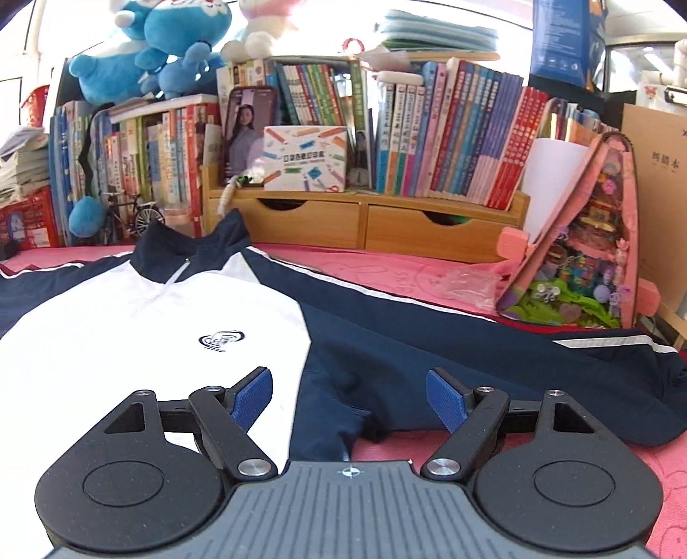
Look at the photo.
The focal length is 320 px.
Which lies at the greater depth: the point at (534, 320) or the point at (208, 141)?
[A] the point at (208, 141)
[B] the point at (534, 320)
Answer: A
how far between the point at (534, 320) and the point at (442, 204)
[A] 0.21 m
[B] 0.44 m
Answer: A
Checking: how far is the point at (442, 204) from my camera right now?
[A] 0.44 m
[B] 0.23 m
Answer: A
